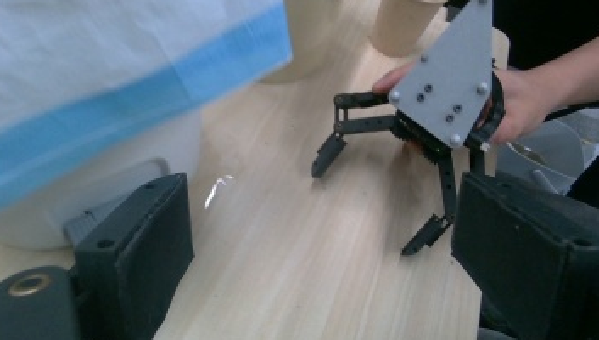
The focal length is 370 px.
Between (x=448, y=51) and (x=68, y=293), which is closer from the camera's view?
(x=68, y=293)

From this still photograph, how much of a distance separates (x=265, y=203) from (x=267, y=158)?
4.5 centimetres

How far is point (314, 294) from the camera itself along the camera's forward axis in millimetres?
270

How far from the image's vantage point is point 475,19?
22.0cm

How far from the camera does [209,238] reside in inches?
10.93

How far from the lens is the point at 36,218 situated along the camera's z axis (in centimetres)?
21.2

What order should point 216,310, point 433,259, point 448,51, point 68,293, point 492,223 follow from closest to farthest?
point 68,293 < point 492,223 < point 448,51 < point 216,310 < point 433,259

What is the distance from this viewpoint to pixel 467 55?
0.225 meters

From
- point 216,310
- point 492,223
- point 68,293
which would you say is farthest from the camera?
point 216,310

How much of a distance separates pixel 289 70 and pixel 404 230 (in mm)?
193

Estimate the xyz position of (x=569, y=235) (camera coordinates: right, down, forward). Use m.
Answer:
(0.049, 0.012, 0.068)

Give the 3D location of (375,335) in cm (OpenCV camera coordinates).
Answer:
(5.4, 11.8, 26.3)

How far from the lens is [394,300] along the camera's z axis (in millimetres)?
281

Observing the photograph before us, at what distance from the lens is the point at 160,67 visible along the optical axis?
0.118 meters

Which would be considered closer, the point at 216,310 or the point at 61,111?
the point at 61,111

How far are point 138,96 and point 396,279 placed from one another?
0.240 metres

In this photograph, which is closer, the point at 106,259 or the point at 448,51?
the point at 106,259

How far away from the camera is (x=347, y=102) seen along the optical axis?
30.7 cm

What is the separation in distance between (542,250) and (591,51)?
35.5 centimetres

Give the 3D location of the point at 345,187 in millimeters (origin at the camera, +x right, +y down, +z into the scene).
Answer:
(40, 16, 329)

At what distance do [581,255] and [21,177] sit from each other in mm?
152

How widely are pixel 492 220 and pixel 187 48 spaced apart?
0.331ft

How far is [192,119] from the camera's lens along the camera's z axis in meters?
0.241
